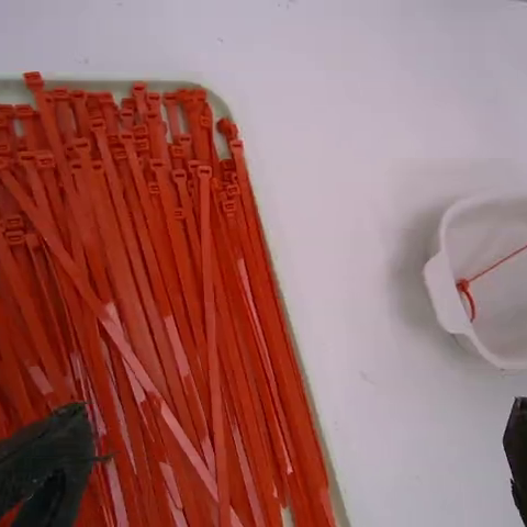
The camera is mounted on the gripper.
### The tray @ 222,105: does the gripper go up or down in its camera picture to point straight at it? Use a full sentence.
In the camera picture, the vertical way to aim at the tray @ 222,105 is up.

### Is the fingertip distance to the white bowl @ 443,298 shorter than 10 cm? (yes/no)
no

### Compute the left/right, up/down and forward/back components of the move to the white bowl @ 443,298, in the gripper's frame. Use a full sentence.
The TCP reaches the white bowl @ 443,298 after a tool-frame translation of 10.6 cm to the right, 8.6 cm down and 20.3 cm forward.

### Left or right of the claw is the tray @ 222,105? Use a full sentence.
To grasp the tray @ 222,105, the jaws have to slide left.

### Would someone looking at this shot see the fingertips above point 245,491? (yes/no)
Yes.

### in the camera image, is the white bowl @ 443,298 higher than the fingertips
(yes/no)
Yes.

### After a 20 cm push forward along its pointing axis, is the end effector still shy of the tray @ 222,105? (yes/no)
yes

